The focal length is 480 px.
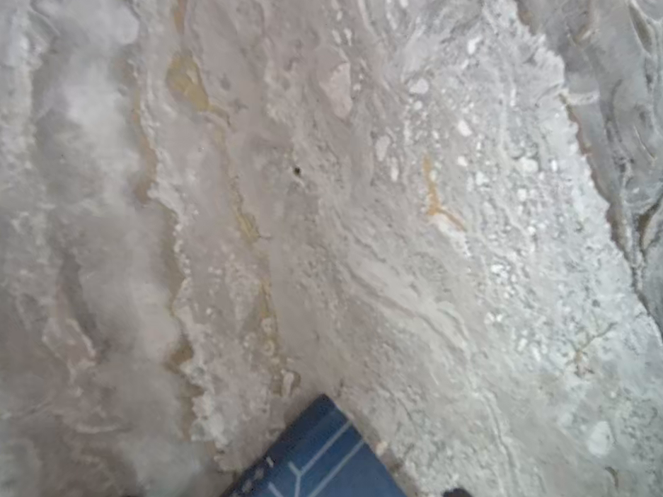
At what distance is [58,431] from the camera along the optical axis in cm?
8.7

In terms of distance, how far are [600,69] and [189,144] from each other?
11.5cm

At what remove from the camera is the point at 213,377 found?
0.325ft

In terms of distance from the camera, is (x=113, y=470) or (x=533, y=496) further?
(x=533, y=496)

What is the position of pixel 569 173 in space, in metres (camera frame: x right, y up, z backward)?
(0.065, 0.019, -0.136)

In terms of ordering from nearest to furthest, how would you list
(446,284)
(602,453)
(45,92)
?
(45,92) → (446,284) → (602,453)

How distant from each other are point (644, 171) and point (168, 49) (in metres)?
0.139

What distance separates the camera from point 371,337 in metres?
0.114

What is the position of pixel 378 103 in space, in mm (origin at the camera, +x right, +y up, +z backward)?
(10, 31, -110)

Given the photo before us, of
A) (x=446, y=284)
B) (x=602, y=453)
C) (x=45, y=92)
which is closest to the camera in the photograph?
(x=45, y=92)

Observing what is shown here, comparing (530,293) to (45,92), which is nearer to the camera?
(45,92)

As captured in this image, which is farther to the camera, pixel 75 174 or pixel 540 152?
pixel 540 152

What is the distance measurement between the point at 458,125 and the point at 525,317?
53 millimetres

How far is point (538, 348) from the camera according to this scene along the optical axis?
13.7 centimetres

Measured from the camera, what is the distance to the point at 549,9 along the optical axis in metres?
0.129

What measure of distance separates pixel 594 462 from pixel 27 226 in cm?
16.3

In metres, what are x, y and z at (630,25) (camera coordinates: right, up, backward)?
(0.084, 0.059, -0.142)

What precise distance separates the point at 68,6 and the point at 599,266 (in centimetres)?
14.7

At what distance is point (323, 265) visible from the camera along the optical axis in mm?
108

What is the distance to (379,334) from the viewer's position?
0.378 feet

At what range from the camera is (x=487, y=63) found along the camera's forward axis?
0.401ft

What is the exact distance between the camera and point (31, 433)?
3.35 inches

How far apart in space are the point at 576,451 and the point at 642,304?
4.7cm
